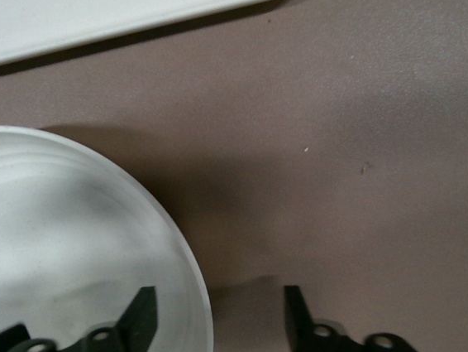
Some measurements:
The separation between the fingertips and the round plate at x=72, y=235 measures 9.0 centimetres.
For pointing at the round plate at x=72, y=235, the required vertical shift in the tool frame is up.
